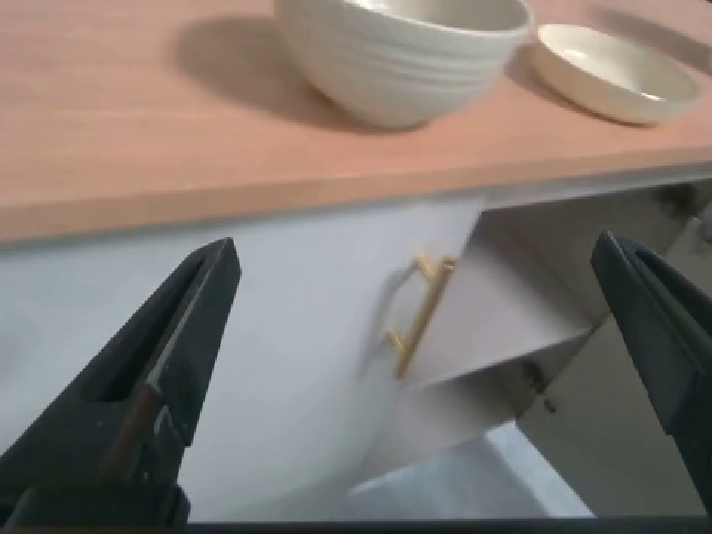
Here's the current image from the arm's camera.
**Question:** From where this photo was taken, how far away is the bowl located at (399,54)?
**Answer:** 23 centimeters

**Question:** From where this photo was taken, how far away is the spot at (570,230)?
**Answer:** 75 centimeters

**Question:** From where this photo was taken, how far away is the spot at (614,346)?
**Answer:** 71 centimeters

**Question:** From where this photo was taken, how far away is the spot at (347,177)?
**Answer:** 26 centimeters

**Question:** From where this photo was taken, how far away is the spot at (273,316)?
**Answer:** 35 centimeters

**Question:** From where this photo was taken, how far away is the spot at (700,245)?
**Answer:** 57 centimeters

